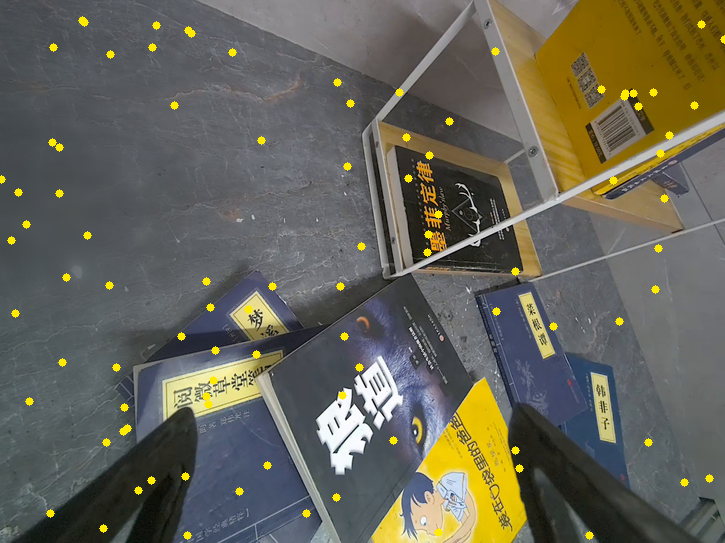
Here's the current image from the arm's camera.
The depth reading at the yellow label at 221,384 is twenty-four centimetres.
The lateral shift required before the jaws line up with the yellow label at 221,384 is ten centimetres to the left.
